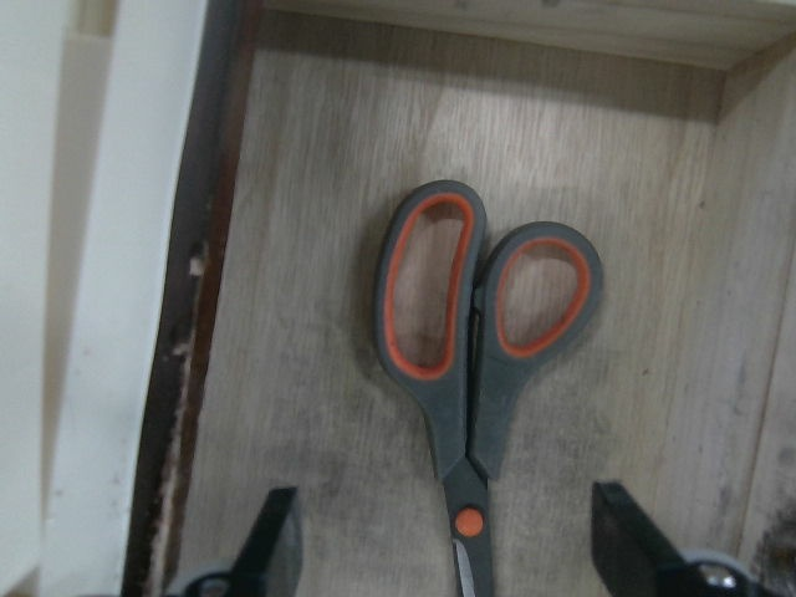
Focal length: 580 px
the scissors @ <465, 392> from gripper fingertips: 5.1 cm
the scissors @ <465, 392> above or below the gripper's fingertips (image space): above
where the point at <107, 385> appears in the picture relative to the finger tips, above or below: above
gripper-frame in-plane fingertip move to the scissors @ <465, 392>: right by 1.1 cm; up by 2.1 cm
